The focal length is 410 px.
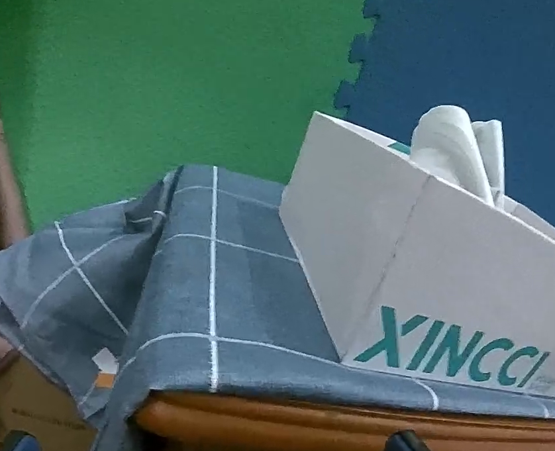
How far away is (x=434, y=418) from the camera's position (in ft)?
0.652

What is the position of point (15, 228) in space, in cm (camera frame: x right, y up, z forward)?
(-38.2, 1.2, 51.8)

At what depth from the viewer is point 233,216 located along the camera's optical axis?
0.370 meters

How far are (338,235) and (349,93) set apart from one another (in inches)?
14.68

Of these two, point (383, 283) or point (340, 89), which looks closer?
point (383, 283)

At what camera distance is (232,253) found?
295 millimetres

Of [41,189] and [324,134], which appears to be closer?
[324,134]

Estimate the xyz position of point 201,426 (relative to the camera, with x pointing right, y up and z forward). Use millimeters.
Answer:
(-33, -89, 164)

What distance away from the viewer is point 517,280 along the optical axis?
0.207 metres

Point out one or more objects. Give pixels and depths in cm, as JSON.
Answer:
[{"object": "white XINCCI tissue box", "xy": [467, 290], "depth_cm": 20.5}, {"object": "cardboard box", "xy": [44, 401], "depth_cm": 45.5}]

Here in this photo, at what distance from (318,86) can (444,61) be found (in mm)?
195

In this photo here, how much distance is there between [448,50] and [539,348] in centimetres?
45.7

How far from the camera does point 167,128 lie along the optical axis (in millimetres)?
565

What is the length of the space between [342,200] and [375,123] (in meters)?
0.361

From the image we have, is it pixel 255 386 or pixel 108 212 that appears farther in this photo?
pixel 108 212

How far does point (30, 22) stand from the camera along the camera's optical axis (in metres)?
0.489

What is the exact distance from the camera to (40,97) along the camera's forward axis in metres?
0.526

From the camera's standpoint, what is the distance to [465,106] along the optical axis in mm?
569
